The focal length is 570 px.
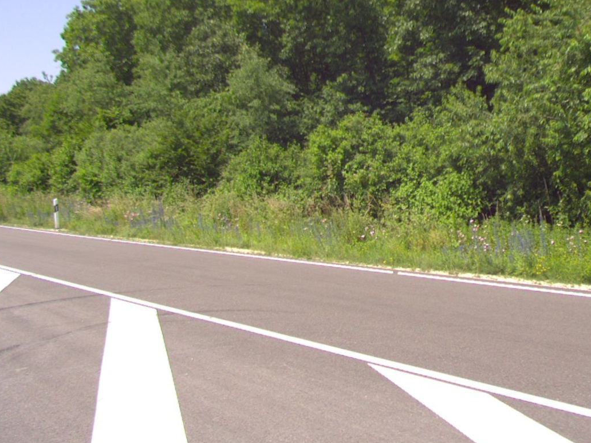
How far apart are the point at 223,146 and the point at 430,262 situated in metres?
16.7

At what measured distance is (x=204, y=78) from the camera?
3259 cm

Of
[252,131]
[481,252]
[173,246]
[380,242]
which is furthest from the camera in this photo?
[252,131]

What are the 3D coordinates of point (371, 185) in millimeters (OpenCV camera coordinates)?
(2296, -1050, 16949)

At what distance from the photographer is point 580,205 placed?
12046 millimetres

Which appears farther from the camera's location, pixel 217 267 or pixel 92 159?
pixel 92 159

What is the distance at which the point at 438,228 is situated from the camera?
12548 millimetres

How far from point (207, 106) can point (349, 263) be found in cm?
2150

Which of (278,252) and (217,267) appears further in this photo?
(278,252)

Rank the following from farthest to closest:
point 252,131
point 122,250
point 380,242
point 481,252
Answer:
point 252,131 → point 122,250 → point 380,242 → point 481,252

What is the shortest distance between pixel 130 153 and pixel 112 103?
13269mm

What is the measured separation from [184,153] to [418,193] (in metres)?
13.0

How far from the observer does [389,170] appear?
17297mm

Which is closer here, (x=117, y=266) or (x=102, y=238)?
(x=117, y=266)

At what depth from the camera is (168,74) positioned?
33798 mm

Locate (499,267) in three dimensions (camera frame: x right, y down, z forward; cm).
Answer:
(345, 76, 938)

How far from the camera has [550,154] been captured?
40.4 ft

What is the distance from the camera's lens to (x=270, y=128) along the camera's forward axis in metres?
30.0

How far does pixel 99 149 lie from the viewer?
29.9m

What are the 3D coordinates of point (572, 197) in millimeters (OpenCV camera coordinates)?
(6595, -535, 12834)

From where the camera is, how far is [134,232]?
71.7ft

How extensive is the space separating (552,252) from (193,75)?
26246 mm

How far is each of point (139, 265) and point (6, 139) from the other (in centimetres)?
3919
